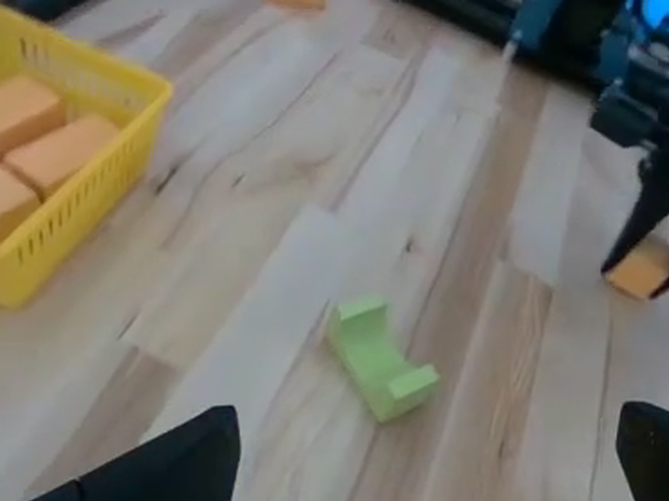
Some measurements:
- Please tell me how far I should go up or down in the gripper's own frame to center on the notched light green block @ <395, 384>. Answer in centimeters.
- Down 6.8 centimeters
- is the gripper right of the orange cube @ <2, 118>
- Yes
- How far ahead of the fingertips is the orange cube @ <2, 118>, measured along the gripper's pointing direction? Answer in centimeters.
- 23.2 centimeters
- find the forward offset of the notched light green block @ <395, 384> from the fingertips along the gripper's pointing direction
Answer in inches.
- 6.5 inches
